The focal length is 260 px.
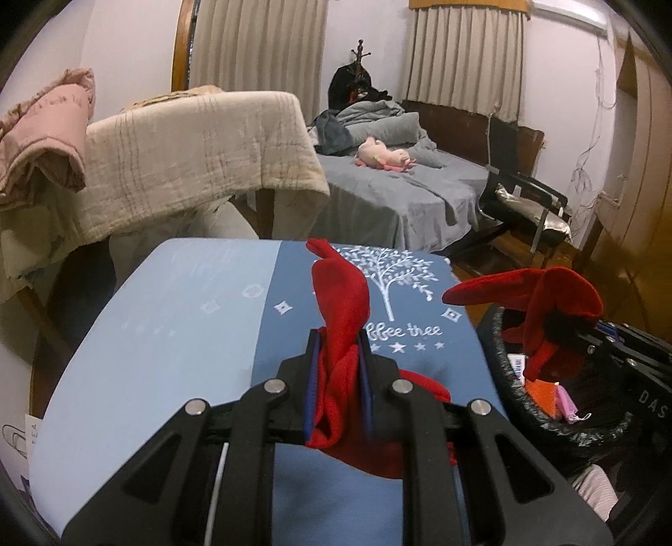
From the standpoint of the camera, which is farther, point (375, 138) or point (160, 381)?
point (375, 138)

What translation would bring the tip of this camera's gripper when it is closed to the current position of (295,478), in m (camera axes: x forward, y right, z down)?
(0.040, -0.037, 0.140)

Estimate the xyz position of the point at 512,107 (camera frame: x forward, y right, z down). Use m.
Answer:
(1.707, 1.731, -1.676)

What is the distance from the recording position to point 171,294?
1.111 ft

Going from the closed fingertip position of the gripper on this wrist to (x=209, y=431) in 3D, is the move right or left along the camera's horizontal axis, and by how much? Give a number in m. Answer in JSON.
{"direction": "left", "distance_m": 0.038}

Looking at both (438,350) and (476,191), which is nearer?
(438,350)

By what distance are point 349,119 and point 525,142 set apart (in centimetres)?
173.7

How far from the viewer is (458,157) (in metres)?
2.24

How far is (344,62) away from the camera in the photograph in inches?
92.66

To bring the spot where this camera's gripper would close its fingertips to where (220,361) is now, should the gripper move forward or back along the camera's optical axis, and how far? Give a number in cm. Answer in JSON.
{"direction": "forward", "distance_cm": 13.1}

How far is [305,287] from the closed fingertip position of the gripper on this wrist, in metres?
0.26

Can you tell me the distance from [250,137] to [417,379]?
65.3 cm

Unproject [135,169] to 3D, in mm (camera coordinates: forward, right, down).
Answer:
(410, -459, -242)

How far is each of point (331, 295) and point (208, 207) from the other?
2037mm

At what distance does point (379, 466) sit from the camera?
0.09 m

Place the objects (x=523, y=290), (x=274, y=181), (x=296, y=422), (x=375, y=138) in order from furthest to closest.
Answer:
(x=375, y=138) → (x=274, y=181) → (x=523, y=290) → (x=296, y=422)

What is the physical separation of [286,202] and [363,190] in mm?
392

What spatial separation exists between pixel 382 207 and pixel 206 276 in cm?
67.7

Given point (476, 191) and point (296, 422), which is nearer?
point (296, 422)

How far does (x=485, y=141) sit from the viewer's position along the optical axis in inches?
82.66

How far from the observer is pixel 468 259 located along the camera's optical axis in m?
1.52

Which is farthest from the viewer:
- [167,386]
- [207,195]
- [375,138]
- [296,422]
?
[375,138]

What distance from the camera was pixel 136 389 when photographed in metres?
0.20

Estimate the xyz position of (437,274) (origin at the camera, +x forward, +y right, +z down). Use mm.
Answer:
(437, 176, -3)

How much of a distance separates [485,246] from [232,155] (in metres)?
1.78

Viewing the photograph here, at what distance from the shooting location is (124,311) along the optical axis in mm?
294

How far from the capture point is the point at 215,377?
0.800 ft
